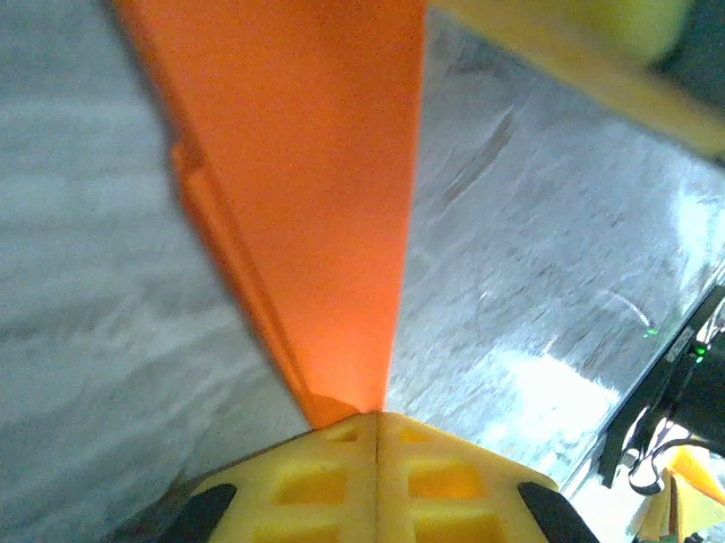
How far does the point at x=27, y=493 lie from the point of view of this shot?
around 5.2 cm
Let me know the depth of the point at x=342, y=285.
around 7.3 cm
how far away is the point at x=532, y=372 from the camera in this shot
around 15.0 cm
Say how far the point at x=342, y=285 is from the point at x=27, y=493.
around 4.8 cm
